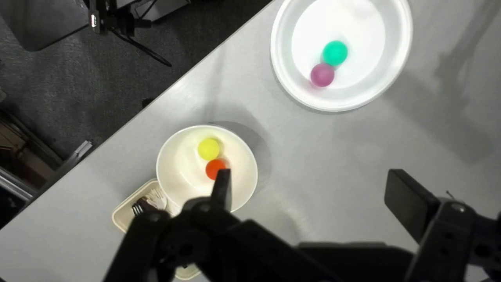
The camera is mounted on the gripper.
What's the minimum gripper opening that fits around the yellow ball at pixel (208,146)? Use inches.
Just about 1.5 inches.
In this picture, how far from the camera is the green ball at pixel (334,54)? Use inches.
Approximately 17.9 inches.
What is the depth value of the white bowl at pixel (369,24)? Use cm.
Approximately 46.9 centimeters.
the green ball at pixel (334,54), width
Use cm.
Around 3.8 centimeters across.
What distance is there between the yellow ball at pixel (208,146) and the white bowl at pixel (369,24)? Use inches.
It comes to 13.4 inches.
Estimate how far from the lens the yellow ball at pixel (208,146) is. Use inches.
It's roughly 20.3 inches from the lens.
